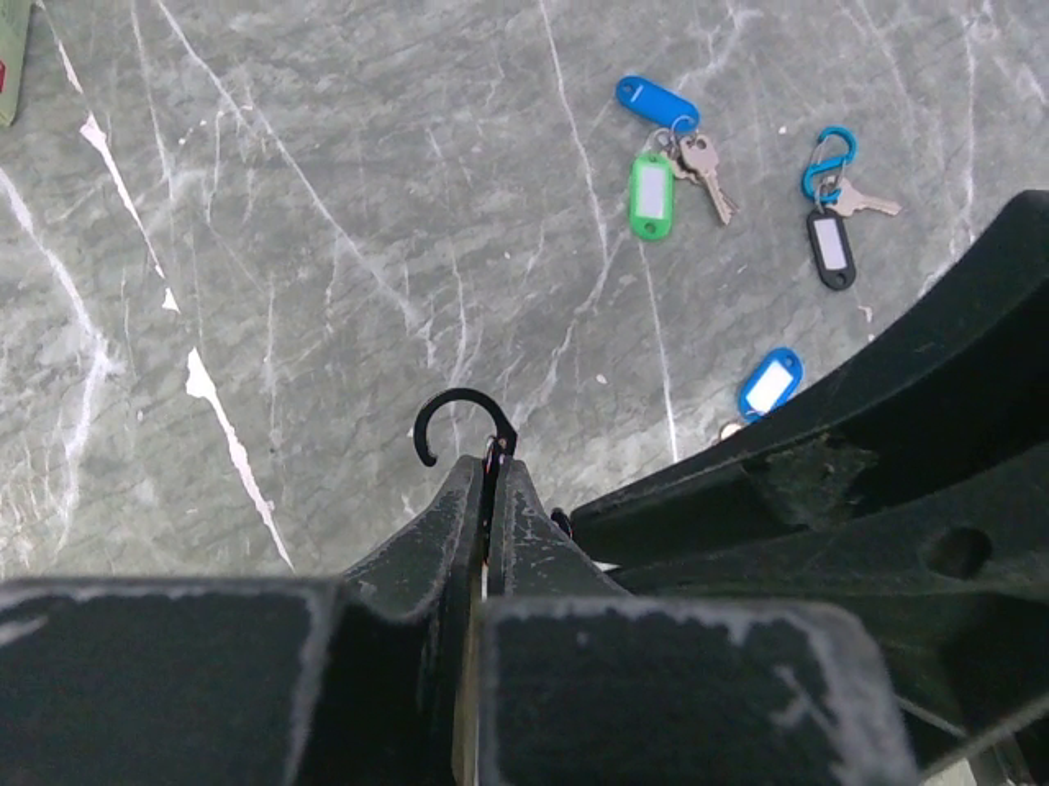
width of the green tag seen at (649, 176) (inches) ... 0.9
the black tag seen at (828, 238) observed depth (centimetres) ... 35.5
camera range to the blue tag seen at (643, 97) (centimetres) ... 34.3
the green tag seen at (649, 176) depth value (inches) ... 13.2
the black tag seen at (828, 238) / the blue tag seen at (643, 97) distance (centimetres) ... 12.9
